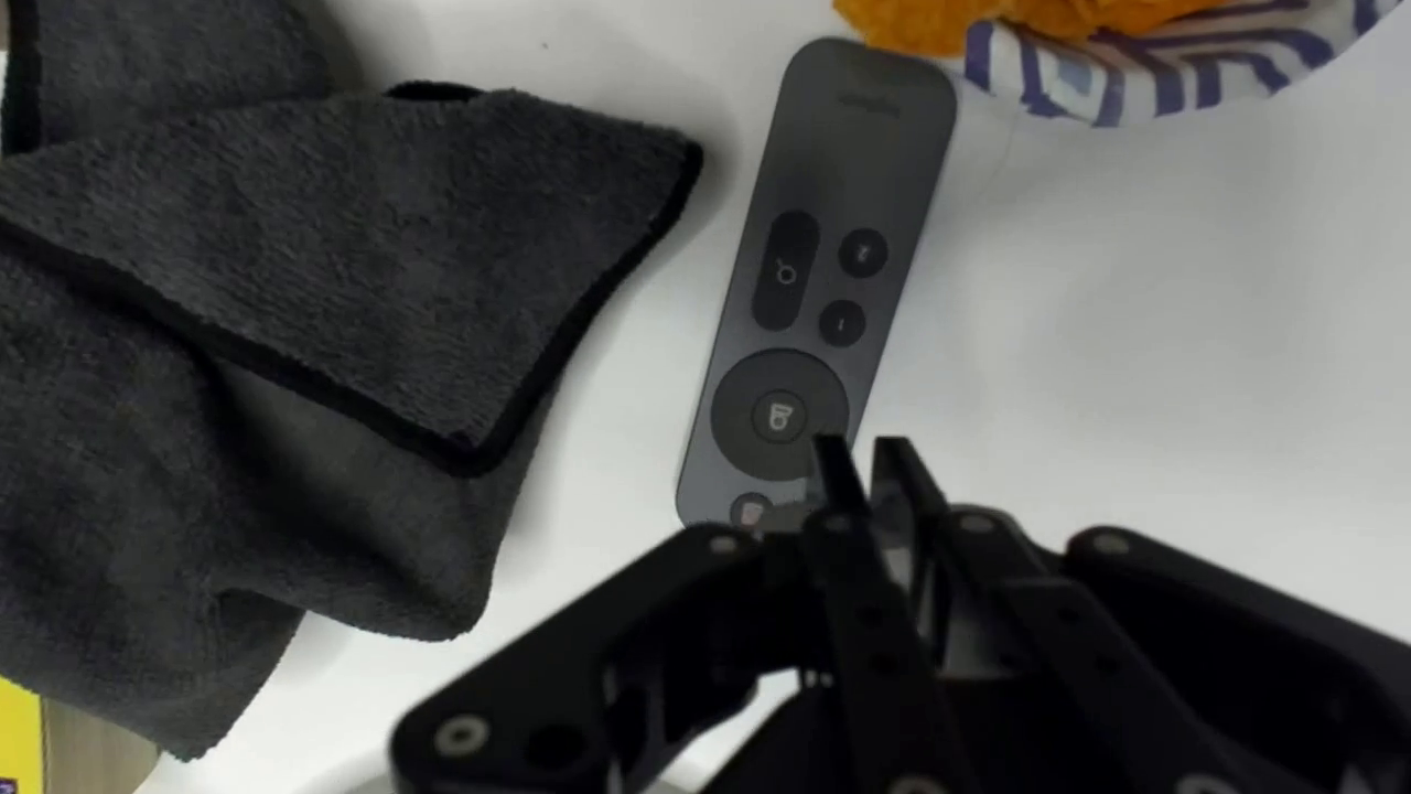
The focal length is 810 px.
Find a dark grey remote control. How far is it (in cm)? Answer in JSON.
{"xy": [819, 280], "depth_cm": 22.4}
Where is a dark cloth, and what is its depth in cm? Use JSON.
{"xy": [364, 254], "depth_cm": 18.4}
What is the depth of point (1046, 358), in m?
0.234
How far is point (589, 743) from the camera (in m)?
0.086
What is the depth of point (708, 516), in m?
0.246
